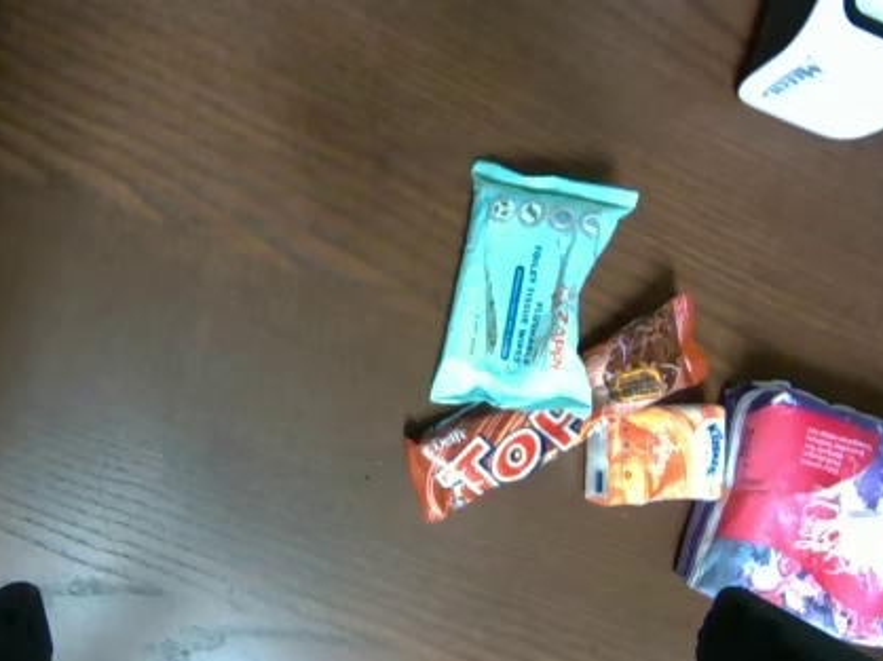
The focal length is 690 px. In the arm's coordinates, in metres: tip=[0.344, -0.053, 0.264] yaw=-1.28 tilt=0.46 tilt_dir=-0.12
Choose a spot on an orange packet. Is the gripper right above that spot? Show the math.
Orange packet: at (658, 444)
Where the gripper would land: (266, 425)
Offset right in the picture ≈ 0.208 m
Offset up in the picture ≈ -0.008 m
Picture right, in the arm's axes = (cos(yaw), sin(yaw)) = (cos(-1.28), sin(-1.28)) = (0.287, -0.958)
Picture up, in the arm's axes = (-sin(yaw), cos(yaw)) = (0.958, 0.287)
Move = offset right · picture right + offset up · picture up = 0.208 · (0.287, -0.958) + (-0.008) · (0.958, 0.287) = (0.052, -0.202) m
Target = tip + move = (0.344, -0.053) + (0.052, -0.202) = (0.396, -0.255) m
Length of the move = √(0.052² + (-0.202)²) = 0.209 m
Lined up (within 0.02 m)? 0.209 ≥ 0.02, so no
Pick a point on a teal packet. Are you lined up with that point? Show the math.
Teal packet: at (546, 218)
Where the gripper would land: (266, 425)
Offset right in the picture ≈ 0.137 m
Offset up in the picture ≈ 0.108 m
Picture right, in the arm's axes = (cos(yaw), sin(yaw)) = (cos(-1.28), sin(-1.28)) = (0.287, -0.958)
Picture up, in the arm's axes = (-sin(yaw), cos(yaw)) = (0.958, 0.287)
Move = offset right · picture right + offset up · picture up = 0.137 · (0.287, -0.958) + 0.108 · (0.958, 0.287) = (0.143, -0.100) m
Target = tip + move = (0.344, -0.053) + (0.143, -0.100) = (0.487, -0.153) m
Length of the move = √(0.143² + (-0.100)²) = 0.174 m
Lined up (within 0.02 m)? 0.174 ≥ 0.02, so no
